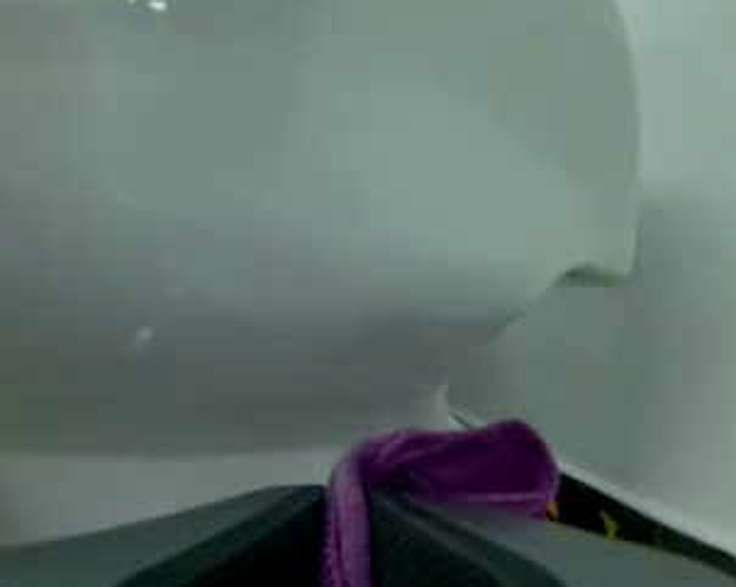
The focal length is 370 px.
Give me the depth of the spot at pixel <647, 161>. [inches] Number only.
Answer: 12.2
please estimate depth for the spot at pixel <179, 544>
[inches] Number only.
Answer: 2.3
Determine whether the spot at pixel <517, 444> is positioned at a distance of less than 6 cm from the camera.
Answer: no
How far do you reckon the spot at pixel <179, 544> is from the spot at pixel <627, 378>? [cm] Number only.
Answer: 39.6
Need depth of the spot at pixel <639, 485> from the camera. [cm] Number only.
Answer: 29.7
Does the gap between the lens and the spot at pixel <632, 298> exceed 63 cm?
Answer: no
